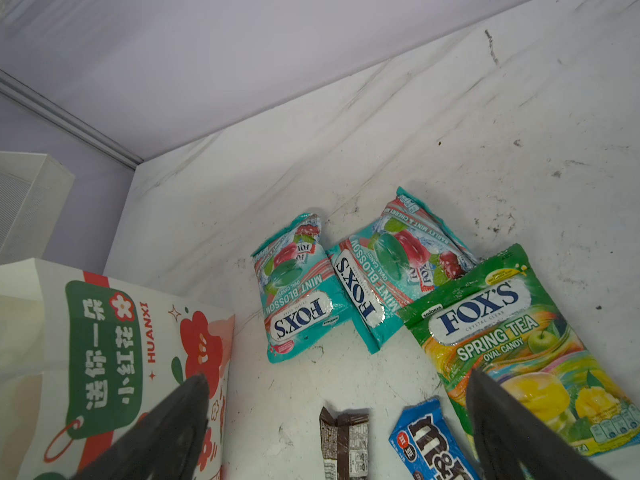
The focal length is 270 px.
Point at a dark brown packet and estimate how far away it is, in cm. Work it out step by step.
Position in the image: (344, 431)
Edge pixels: (321, 443), (367, 443)
Span in the image = 367 - 321 = 46 px
Real span ≈ 4.8 cm
Depth = focal length * real span / span in the image = 270 * 4.8 / 46 = 28.2 cm
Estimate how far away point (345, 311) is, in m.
0.318
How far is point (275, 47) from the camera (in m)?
0.481
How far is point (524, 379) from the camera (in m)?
0.225
